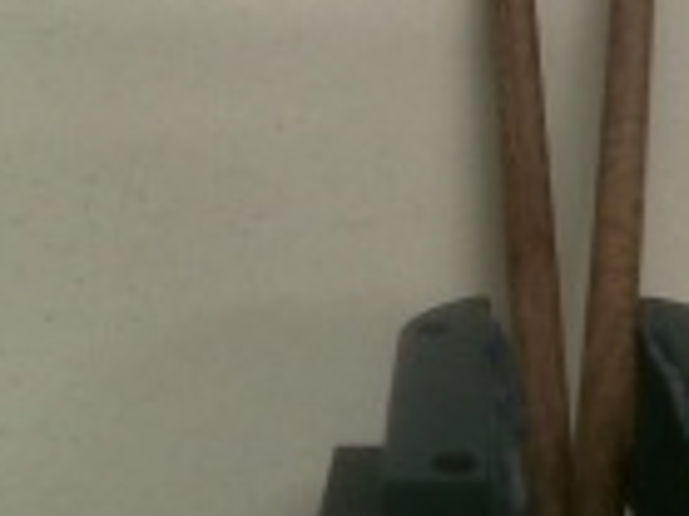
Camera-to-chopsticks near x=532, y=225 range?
5.1 inches

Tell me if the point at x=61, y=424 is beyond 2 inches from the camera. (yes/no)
Yes

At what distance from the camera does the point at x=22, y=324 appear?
4.9 inches

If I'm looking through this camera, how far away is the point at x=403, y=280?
5.5 inches

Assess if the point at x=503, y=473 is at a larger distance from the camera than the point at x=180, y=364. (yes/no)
No

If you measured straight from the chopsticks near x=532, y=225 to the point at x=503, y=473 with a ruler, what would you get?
2.3 inches

